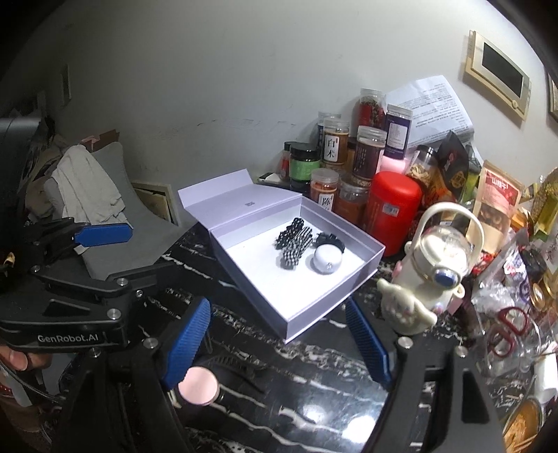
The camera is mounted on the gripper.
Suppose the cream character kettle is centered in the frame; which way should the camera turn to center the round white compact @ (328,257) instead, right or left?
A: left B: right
A
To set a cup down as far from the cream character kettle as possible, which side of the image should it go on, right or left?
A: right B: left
B
